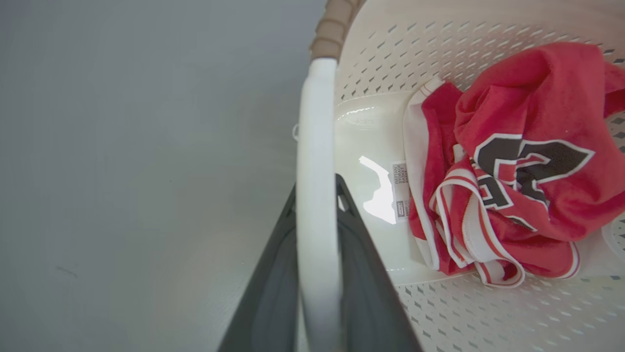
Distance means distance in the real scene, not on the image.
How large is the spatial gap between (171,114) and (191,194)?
8.1 cm

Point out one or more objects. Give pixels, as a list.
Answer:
- small printed label (400, 190)
- white loop handle (315, 122)
- laundry basket (439, 49)

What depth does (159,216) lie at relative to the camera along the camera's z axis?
224 millimetres

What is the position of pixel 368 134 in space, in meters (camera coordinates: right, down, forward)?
(0.054, -0.032, 0.227)

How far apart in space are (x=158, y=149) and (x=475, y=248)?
27.5cm

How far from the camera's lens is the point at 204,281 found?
0.225m

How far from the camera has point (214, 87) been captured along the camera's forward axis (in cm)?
23.3

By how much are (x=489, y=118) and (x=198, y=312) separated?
292 mm

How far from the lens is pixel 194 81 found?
0.232m

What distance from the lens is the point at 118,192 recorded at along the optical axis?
0.222m

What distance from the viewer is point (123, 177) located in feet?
0.731

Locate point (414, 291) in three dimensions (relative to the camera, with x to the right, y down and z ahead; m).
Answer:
(0.089, 0.107, 0.205)

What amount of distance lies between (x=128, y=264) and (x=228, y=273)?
3.72 inches

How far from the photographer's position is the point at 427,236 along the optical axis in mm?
204

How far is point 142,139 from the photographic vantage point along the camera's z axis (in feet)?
0.743
